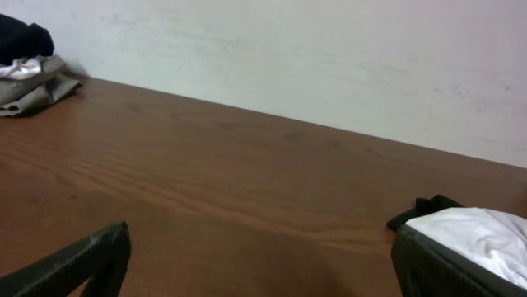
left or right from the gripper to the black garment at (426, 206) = right
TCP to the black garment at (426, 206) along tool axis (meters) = 0.233
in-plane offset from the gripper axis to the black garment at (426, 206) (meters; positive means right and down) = 0.230, 0.158
